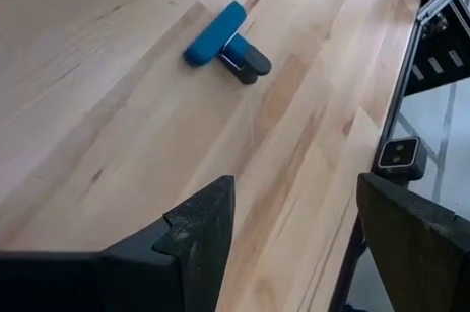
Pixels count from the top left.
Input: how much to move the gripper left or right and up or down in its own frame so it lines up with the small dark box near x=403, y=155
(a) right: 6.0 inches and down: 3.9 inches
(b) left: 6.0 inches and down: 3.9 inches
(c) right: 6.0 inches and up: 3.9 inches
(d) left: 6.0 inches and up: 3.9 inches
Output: (a) right: 6.0 inches and down: 3.9 inches
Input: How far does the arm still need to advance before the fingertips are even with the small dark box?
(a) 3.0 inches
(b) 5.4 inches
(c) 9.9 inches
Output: (c) 9.9 inches
